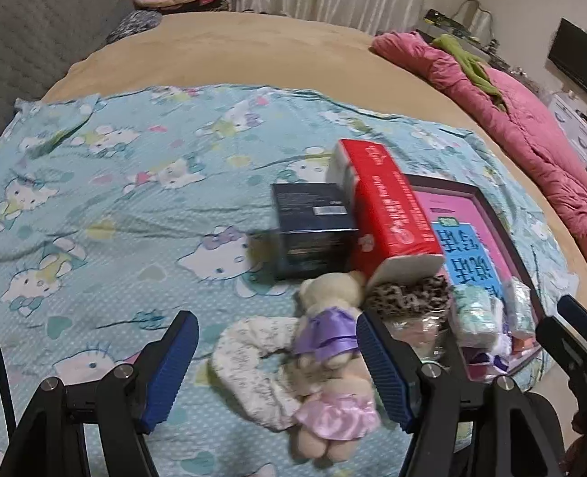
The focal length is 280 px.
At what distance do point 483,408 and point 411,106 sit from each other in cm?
78.8

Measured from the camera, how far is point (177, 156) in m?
0.361

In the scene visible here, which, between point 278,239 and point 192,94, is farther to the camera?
point 192,94

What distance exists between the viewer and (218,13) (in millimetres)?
1136

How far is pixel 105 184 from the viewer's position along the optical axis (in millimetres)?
303

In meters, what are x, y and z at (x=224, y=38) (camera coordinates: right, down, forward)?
(-0.231, -0.705, 0.768)

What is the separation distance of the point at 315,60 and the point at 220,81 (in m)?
0.383

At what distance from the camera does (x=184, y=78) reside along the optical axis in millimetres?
516

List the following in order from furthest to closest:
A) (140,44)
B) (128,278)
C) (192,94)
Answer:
(140,44) > (192,94) > (128,278)

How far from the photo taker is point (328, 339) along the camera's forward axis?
0.190m

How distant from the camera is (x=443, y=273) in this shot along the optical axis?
31.7 cm

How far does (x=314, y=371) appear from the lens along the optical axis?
0.644 feet

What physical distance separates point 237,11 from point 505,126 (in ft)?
7.789

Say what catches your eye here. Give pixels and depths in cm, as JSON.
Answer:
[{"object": "dark box", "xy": [314, 229], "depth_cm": 24.7}, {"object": "blue cartoon-cat sheet", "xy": [102, 207], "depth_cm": 27.9}, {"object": "purple dress", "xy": [325, 331], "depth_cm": 19.9}, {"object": "white scrunchie", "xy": [244, 360], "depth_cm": 21.0}]

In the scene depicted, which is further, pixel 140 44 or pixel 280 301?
pixel 140 44

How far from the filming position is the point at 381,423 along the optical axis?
202mm

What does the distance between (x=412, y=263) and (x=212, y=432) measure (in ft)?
0.714

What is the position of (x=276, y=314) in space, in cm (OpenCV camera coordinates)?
(-1.6, 7.2, 25.6)
